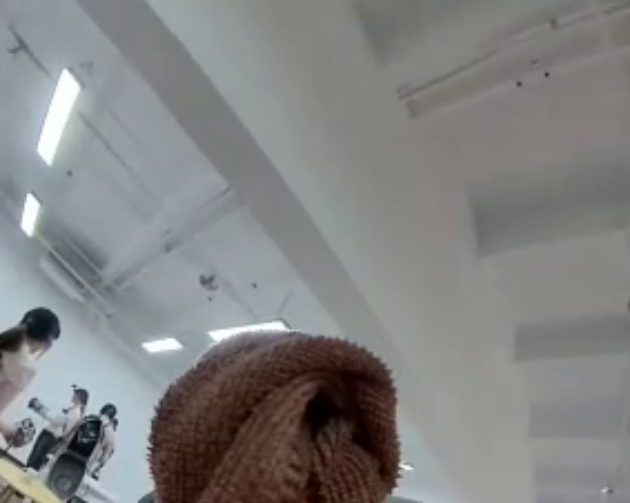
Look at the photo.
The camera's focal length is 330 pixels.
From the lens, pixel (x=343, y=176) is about 1.4 meters away.
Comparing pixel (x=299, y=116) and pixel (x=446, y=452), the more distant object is pixel (x=446, y=452).
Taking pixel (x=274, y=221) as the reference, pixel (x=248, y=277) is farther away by 2.9 meters.
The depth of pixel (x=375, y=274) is 1.4 meters.
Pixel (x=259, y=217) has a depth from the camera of 1.3 meters.
